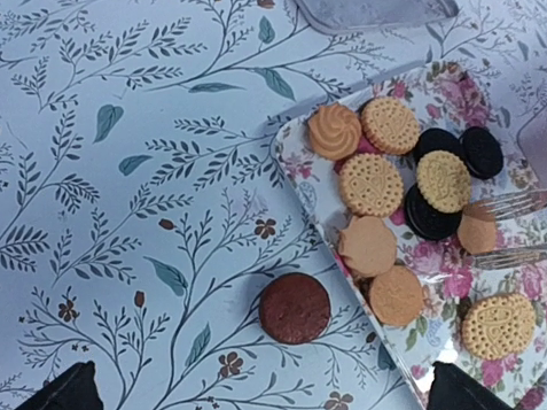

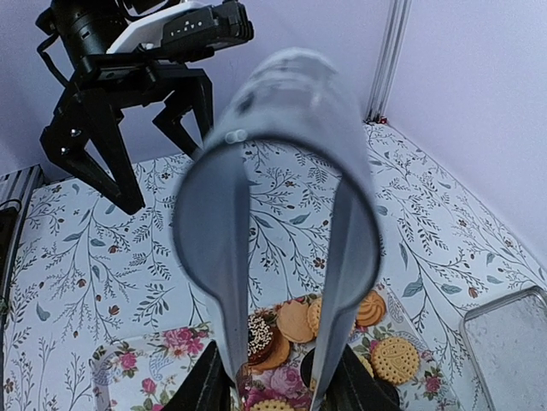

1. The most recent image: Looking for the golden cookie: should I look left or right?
right
